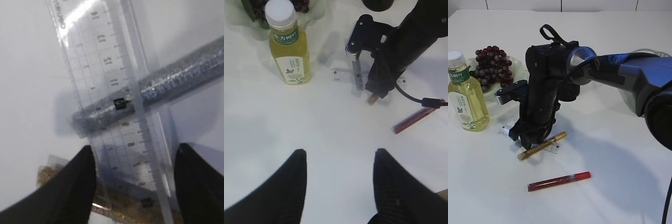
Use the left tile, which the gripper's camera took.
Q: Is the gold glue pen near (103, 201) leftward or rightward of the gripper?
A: left
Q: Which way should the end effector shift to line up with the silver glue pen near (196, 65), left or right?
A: right
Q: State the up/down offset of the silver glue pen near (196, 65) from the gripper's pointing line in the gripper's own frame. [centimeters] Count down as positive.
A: -4.7
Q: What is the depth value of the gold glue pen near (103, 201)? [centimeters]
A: 12.0
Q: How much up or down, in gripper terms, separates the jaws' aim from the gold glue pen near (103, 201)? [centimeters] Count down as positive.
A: 2.3
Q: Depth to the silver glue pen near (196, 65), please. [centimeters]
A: 9.9
